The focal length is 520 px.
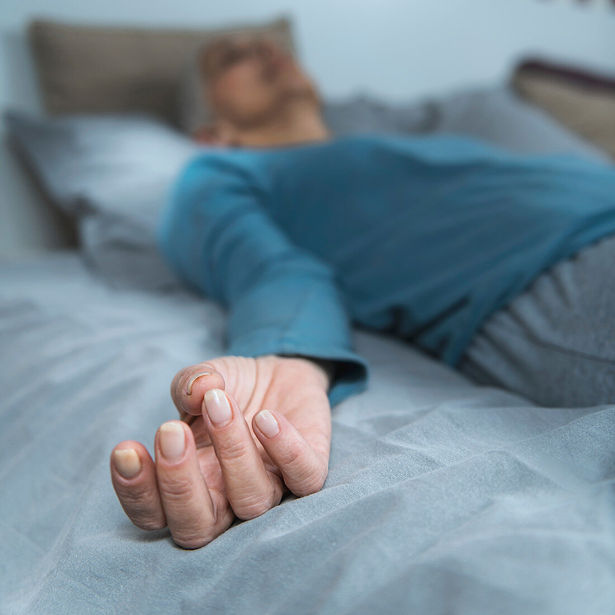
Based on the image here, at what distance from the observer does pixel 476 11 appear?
206cm

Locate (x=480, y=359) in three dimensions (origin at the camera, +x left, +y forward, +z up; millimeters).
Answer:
(-201, 600, -61)

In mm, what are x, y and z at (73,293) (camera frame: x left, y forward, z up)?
(377, 833, 23)

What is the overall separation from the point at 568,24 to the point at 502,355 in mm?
2277

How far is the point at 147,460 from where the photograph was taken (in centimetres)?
32

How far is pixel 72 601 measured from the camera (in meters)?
0.32

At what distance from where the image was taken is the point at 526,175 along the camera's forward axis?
717 millimetres

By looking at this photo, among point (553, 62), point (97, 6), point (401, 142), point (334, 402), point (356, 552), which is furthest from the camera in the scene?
point (553, 62)

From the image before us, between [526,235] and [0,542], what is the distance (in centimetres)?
61

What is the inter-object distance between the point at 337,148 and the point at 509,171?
271 millimetres

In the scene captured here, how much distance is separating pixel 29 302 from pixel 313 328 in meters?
0.46

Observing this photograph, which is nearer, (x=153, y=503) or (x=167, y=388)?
(x=153, y=503)

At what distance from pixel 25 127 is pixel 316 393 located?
1152 mm

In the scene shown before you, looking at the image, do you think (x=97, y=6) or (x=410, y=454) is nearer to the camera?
(x=410, y=454)

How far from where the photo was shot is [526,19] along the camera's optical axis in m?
2.15

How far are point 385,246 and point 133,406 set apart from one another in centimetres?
41

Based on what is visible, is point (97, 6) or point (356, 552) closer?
point (356, 552)

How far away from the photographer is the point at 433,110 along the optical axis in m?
1.62

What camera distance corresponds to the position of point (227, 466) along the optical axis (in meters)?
0.33

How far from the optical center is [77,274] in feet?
3.23

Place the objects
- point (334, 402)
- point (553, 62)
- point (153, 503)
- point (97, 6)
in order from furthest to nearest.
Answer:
1. point (553, 62)
2. point (97, 6)
3. point (334, 402)
4. point (153, 503)

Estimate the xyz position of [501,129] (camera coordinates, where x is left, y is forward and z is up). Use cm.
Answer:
(-55, 146, 50)

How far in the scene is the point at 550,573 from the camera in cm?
22
